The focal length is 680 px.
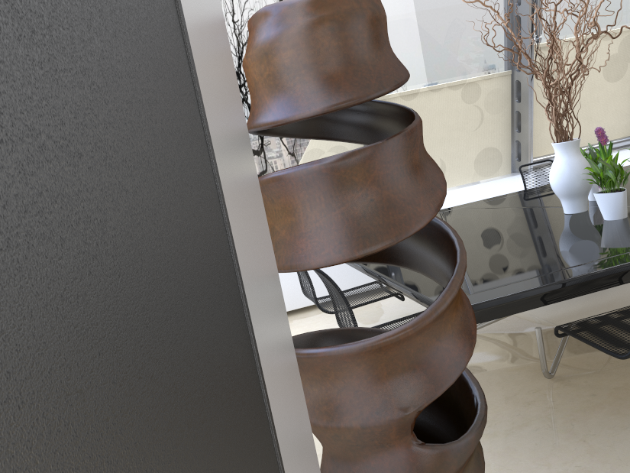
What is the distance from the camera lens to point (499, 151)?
6.71 meters

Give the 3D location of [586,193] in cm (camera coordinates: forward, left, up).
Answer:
(400, -160, 25)

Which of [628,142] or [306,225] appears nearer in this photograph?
[306,225]

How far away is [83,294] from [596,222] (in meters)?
3.80

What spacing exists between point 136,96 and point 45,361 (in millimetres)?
192

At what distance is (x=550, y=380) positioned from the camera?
143 inches

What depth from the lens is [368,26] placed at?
4.68 feet

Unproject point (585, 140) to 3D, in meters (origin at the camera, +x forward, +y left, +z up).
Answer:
(6.93, -2.76, 0.98)

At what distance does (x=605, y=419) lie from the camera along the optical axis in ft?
10.2

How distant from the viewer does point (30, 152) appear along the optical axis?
0.23 meters

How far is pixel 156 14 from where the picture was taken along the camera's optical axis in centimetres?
45

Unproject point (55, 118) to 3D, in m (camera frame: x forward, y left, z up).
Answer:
(0.25, 0.10, 0.04)

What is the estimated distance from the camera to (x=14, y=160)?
0.71ft

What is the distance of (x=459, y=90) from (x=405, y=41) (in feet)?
2.31

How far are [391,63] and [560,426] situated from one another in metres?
2.30

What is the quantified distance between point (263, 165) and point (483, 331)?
259 centimetres

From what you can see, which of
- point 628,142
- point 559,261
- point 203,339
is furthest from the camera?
point 628,142

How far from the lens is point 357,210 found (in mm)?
1404

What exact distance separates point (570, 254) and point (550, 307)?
27 cm

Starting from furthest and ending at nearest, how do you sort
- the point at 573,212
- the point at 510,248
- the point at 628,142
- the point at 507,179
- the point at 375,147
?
1. the point at 628,142
2. the point at 507,179
3. the point at 573,212
4. the point at 510,248
5. the point at 375,147

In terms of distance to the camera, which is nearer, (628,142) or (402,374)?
(402,374)

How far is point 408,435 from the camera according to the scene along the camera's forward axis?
147 cm

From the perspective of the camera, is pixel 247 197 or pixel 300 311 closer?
pixel 247 197
